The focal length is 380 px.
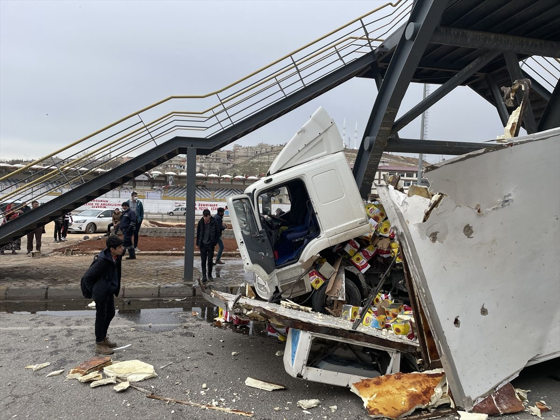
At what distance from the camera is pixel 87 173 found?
8.49 meters

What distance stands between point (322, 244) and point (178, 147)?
4.96 m

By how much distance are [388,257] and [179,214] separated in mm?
26131

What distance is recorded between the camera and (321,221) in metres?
5.13

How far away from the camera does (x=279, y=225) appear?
6.23 meters

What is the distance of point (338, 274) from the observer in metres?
5.18

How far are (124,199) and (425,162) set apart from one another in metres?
22.0

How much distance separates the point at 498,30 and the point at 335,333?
6.95m

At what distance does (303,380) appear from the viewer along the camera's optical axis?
159 inches

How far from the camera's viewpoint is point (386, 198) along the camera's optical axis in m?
3.54

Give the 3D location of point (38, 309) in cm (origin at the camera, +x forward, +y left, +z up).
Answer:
(668, 430, -176)

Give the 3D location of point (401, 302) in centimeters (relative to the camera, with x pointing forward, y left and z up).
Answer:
(530, -172, -131)

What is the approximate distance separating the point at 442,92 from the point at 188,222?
6111 millimetres

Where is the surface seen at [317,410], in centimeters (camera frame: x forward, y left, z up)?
(348, -35, -186)

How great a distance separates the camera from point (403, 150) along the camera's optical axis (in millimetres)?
8641

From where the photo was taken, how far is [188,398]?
3.63 meters

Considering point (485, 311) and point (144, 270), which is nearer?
point (485, 311)

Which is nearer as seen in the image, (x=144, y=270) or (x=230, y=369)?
(x=230, y=369)

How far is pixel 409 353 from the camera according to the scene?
3.85 metres

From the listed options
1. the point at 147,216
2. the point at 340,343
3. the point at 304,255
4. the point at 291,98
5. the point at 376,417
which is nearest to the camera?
the point at 376,417

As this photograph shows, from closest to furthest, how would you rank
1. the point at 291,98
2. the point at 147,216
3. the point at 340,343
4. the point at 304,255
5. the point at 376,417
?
the point at 376,417, the point at 340,343, the point at 304,255, the point at 291,98, the point at 147,216

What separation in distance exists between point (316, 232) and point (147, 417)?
9.80 ft

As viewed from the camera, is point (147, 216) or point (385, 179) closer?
point (385, 179)
